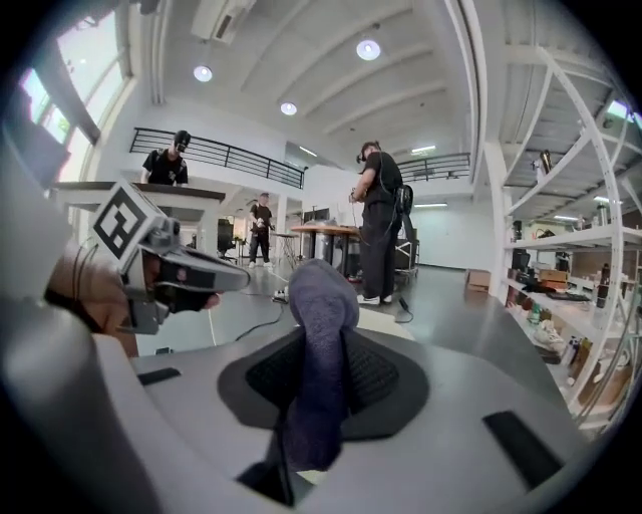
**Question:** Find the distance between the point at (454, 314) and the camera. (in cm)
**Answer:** 108.3cm.

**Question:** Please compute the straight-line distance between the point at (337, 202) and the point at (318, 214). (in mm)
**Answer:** 709mm.

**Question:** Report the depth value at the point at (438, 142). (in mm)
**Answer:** 4888mm.

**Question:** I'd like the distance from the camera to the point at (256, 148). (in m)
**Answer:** 4.729m.

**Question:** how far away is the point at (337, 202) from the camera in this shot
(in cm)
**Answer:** 443.4cm.

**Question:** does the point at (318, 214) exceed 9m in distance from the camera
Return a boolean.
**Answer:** False

